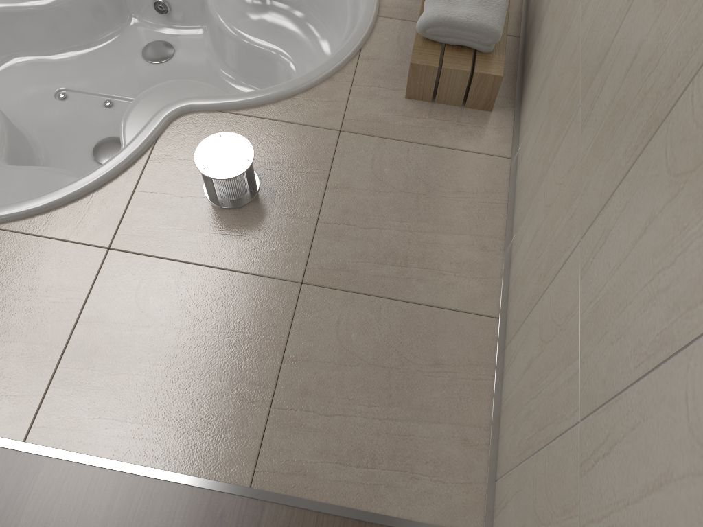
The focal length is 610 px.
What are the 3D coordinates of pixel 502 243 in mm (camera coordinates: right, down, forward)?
(391, -51, 1580)

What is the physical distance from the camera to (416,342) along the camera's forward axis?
1.44 m

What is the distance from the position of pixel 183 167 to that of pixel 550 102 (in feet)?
3.16

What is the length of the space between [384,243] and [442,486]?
0.60m

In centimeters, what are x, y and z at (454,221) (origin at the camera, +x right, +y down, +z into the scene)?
(27, -11, 161)

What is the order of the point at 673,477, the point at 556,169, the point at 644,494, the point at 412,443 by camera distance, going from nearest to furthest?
the point at 673,477 → the point at 644,494 → the point at 556,169 → the point at 412,443

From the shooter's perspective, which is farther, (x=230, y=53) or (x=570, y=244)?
(x=230, y=53)

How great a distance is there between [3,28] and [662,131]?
9.09 ft

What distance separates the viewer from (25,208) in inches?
61.8

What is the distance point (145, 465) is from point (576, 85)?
118 cm

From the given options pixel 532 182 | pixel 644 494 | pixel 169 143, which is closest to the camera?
pixel 644 494

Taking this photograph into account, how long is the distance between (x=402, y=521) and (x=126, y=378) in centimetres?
68

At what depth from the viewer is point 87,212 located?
1.59 metres

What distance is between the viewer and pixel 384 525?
1247 millimetres

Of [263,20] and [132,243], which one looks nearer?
[132,243]

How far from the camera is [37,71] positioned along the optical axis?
106 inches

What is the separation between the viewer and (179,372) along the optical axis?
4.56 feet

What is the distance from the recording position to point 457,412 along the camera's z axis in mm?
1364

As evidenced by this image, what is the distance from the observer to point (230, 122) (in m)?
1.75

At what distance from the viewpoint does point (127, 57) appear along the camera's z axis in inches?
108

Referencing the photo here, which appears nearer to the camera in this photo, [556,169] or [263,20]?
[556,169]

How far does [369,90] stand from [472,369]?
896 millimetres

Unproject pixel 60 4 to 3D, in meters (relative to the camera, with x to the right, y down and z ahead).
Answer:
(-1.23, -1.10, 2.58)
